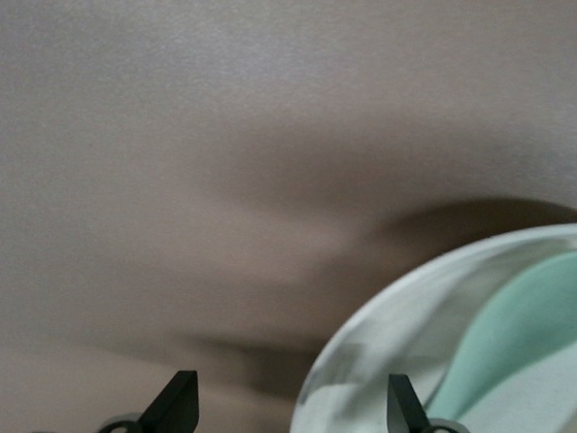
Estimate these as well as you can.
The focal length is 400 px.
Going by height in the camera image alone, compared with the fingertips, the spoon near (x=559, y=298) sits higher.
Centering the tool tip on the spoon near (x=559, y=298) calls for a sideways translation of 97 millimeters right.
